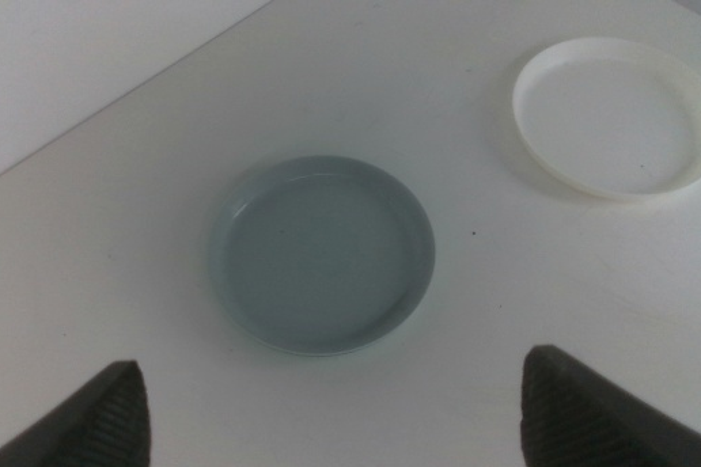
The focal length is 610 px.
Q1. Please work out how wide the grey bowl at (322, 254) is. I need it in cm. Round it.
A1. 19 cm

